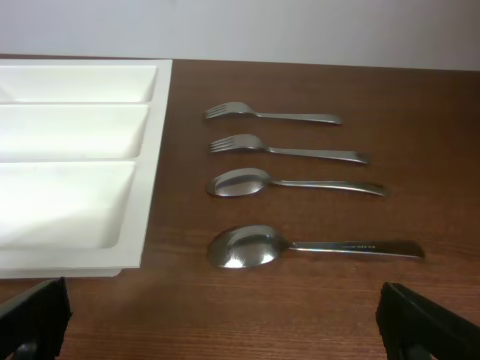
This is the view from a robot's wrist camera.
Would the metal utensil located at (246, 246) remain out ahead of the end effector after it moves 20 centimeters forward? No.
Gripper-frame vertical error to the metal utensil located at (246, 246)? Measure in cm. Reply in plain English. It's 9.5 centimeters down.
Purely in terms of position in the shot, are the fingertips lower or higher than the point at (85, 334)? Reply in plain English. In the shot, the fingertips appear higher than the point at (85, 334).
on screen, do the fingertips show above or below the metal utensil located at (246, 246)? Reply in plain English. In the image, the fingertips are below the metal utensil located at (246, 246).
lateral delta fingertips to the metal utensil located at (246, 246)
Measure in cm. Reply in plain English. 2.1 centimeters to the right or so.
